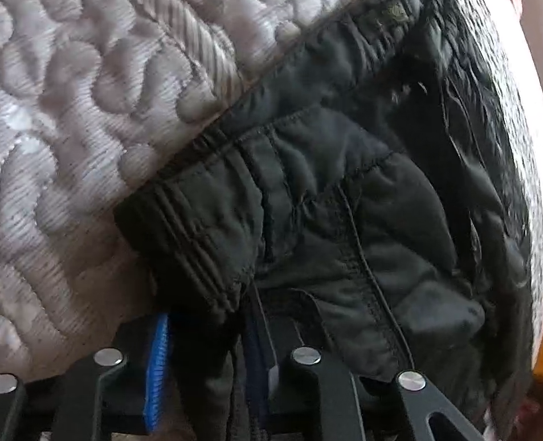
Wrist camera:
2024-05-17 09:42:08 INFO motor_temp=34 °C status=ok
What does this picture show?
A dark, rumpled garment with stitched seams lies on a pale quilted cover, with black gripper parts along the bottom edge.
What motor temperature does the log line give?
34 °C
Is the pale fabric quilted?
Yes, it is.
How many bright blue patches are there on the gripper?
One
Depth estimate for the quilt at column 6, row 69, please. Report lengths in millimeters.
That's 85 mm.
